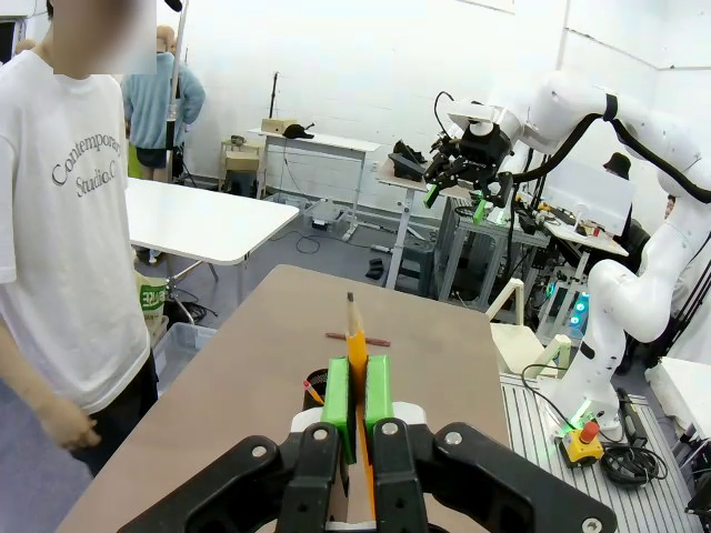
What's the depth of the spot at <59, 251> in this frame? In inches, please.
Answer: The z-distance from the camera to the spot at <59, 251> is 19.3 inches.
Estimate the distance that separates the brown table seen at <256, 376> and the maroon pen seen at <379, 342>. In inches, please.
Answer: Straight-line distance, the brown table seen at <256, 376> to the maroon pen seen at <379, 342>: 11.2 inches.
Going by depth from the camera, is the maroon pen seen at <379, 342> the nearer one relative to the brown table seen at <256, 376>?
Answer: no
Could you estimate how far the spot at <180, 362> is from the camera? In inches, please.
Answer: The range from the camera to the spot at <180, 362> is 75.2 inches.
The spot at <471, 344> is it farther from camera than the spot at <703, 313>?
Answer: no
